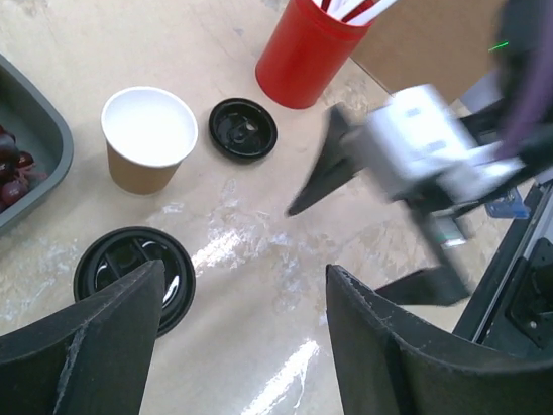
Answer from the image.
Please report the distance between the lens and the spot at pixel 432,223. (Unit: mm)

226mm.

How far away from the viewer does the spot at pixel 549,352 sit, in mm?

569mm.

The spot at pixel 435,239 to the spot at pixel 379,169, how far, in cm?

6.1cm.

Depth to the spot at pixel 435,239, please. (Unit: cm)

22.6cm.

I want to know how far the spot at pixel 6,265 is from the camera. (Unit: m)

0.343m.

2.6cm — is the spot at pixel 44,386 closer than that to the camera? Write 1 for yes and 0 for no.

0

